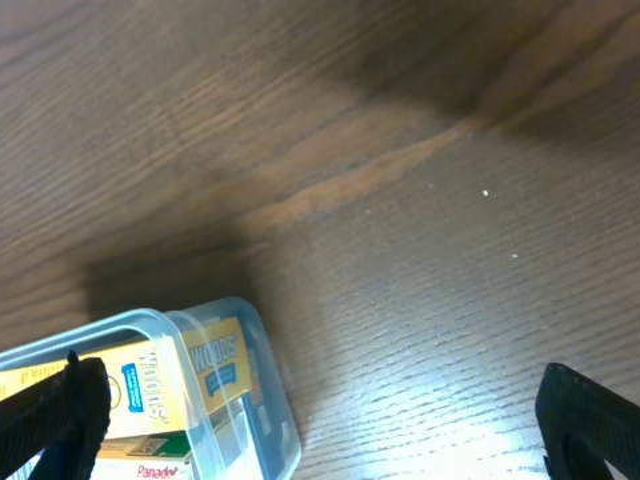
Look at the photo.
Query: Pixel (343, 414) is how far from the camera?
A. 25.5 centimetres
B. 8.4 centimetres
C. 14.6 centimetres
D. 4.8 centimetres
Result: A. 25.5 centimetres
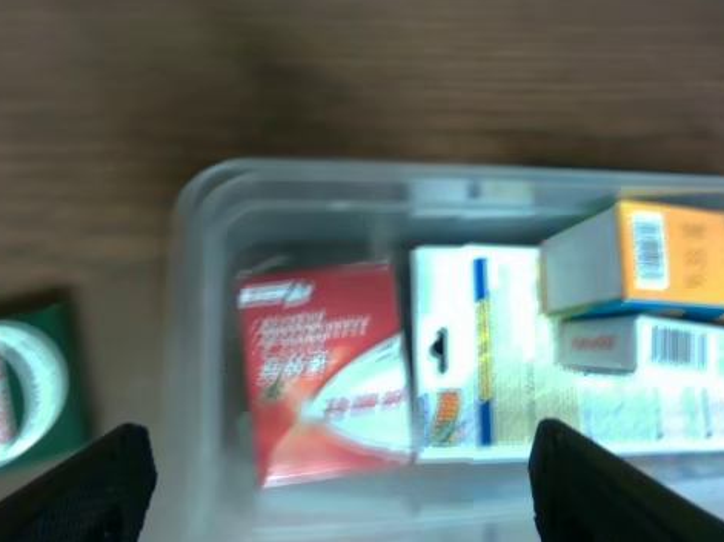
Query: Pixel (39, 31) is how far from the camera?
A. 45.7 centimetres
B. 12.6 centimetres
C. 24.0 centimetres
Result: C. 24.0 centimetres
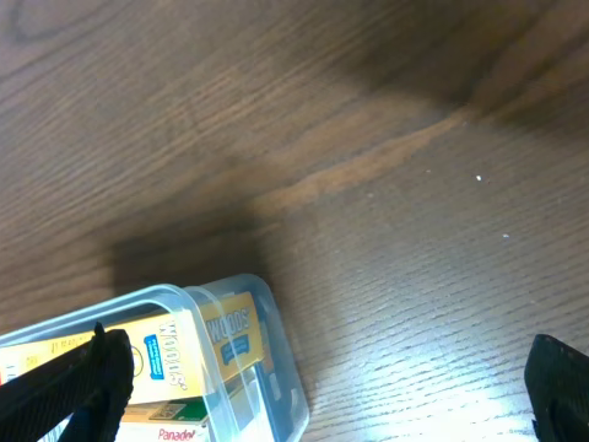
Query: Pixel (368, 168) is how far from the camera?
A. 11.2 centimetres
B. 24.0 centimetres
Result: B. 24.0 centimetres
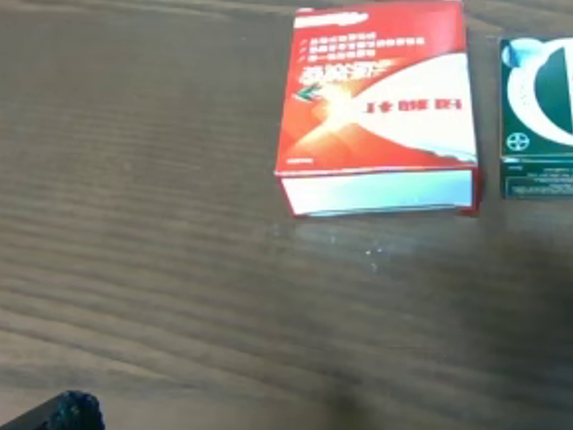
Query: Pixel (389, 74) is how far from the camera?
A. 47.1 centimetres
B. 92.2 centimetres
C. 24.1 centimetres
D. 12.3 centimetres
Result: C. 24.1 centimetres
